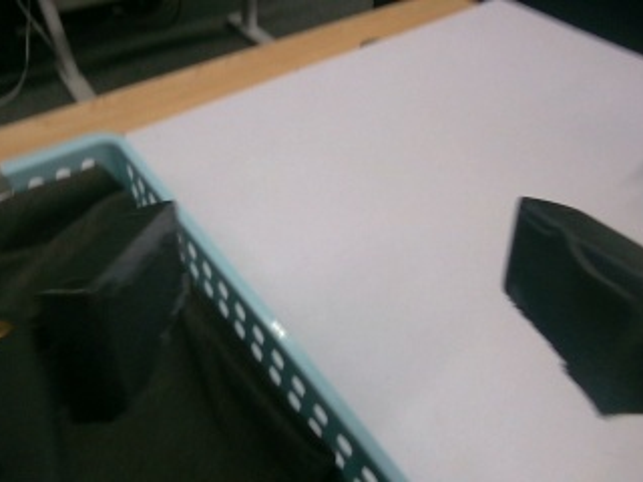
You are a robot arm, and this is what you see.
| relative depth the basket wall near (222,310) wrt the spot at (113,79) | -138.5cm |
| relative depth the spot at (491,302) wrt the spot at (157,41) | -151.9cm |
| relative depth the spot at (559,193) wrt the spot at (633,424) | 13.0cm |
